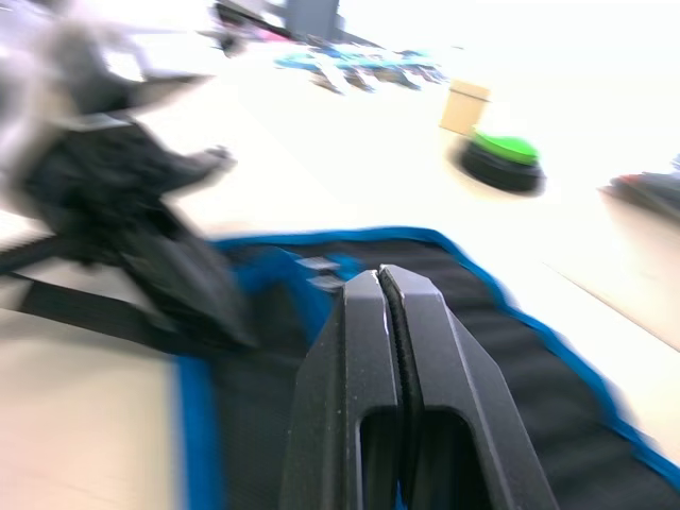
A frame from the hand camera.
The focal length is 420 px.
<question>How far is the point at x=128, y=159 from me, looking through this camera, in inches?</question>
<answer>5.7 inches.</answer>
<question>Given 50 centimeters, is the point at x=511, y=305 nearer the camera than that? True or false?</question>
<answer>True.</answer>
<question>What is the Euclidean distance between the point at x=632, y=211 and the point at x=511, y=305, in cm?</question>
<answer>23.7 centimeters.</answer>
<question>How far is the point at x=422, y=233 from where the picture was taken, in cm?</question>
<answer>26.3 centimeters.</answer>
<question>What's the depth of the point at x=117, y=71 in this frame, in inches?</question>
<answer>4.7 inches.</answer>
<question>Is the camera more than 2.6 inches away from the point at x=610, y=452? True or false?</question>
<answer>True.</answer>
